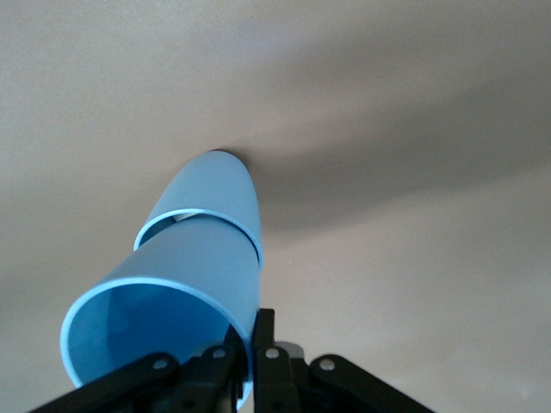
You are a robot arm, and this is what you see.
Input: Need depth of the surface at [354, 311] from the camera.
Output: 0.380 m
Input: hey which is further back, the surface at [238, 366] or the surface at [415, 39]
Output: the surface at [415, 39]
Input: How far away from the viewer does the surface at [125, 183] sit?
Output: 0.302 m
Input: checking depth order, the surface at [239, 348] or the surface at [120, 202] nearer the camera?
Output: the surface at [239, 348]
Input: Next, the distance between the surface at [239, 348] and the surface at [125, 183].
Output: 0.227 m
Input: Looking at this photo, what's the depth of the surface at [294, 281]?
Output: 0.358 m
